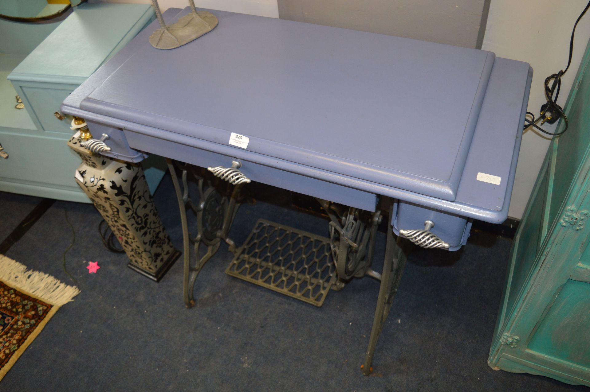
What would a ruler say the silver twisted drawer knob at <425, 237> is, lengthwise? 0.09 m
Which has the bigger maximum extent, the painted wooden table top or the blue painted drawer at <257, 171>? The painted wooden table top
What depth does the camera see the metal table leg at <385, 291> at? 1.55 m
Straight-line distance, the metal table leg at <385, 291> to the silver twisted drawer knob at <425, 237>? 0.35 m
